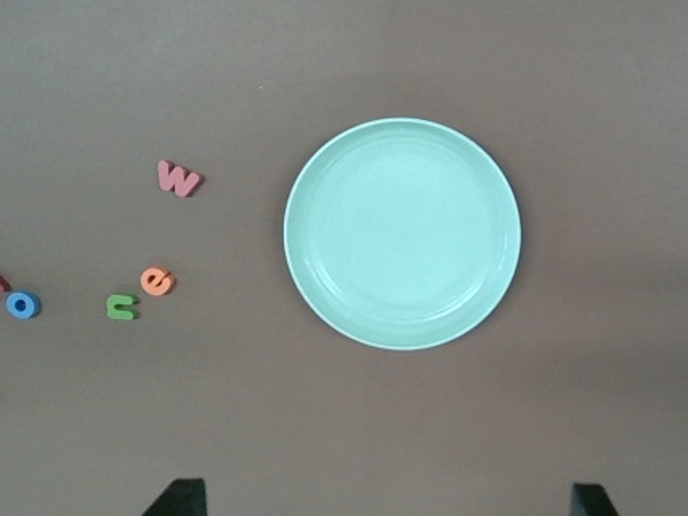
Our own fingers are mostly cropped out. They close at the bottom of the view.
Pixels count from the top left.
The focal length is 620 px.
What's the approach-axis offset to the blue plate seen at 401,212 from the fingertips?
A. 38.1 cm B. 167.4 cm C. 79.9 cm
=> A.
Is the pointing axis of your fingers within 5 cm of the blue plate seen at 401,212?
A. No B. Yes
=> A.
